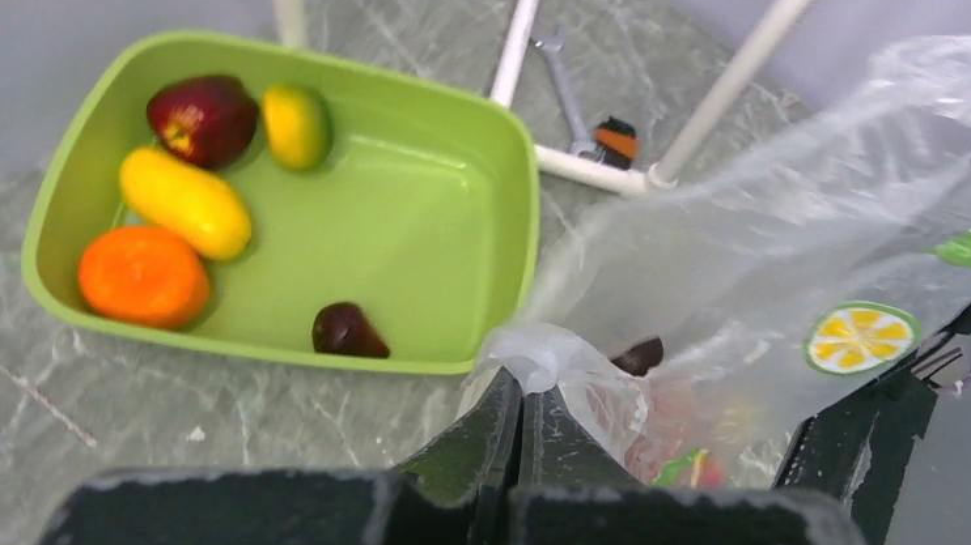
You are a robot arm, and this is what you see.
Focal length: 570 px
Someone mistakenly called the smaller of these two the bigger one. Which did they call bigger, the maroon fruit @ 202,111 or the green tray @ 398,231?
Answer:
The maroon fruit
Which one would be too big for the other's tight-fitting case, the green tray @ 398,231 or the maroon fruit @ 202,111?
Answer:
The green tray
